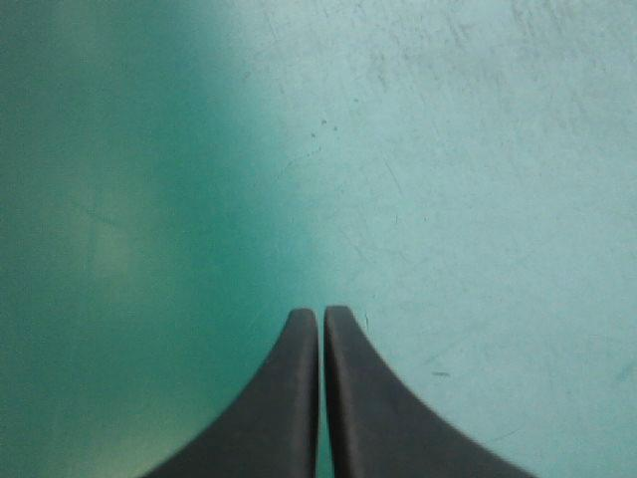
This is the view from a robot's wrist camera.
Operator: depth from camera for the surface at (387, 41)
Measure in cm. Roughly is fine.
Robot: 36 cm.
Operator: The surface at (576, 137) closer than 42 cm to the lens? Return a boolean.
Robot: True
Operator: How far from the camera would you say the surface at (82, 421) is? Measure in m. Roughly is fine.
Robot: 0.28 m.
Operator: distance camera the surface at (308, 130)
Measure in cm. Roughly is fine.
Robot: 34 cm.
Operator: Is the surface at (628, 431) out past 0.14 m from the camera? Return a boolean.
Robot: True
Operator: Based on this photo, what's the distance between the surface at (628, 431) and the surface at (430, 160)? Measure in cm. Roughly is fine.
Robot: 18 cm.
